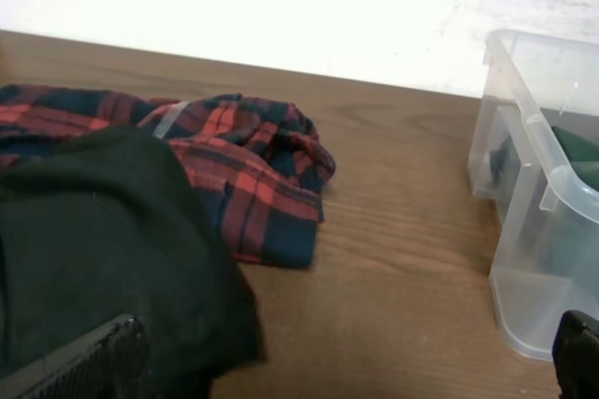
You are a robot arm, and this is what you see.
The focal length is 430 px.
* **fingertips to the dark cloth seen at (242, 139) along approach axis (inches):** 9.6
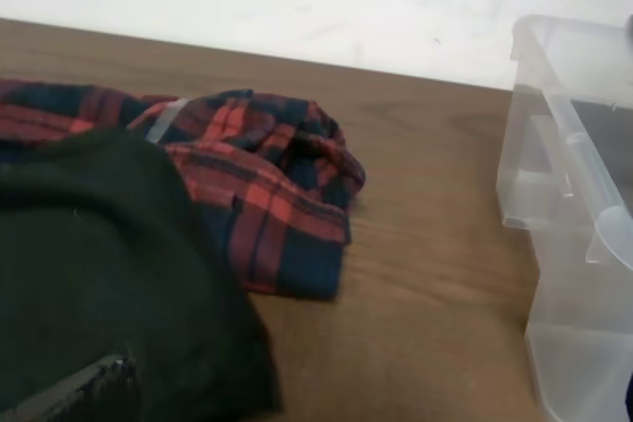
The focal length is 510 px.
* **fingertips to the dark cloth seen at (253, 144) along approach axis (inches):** 9.6
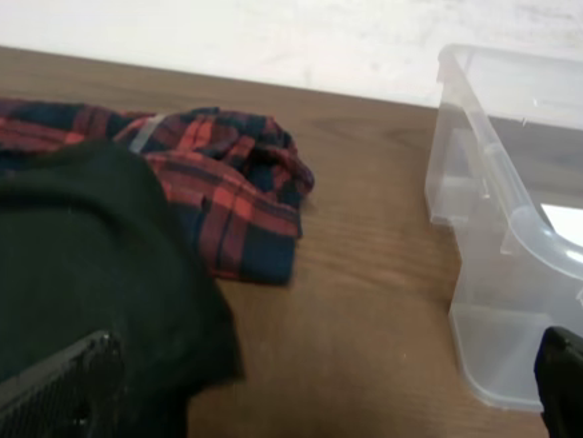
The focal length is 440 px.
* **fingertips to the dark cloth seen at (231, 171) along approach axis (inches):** 8.6
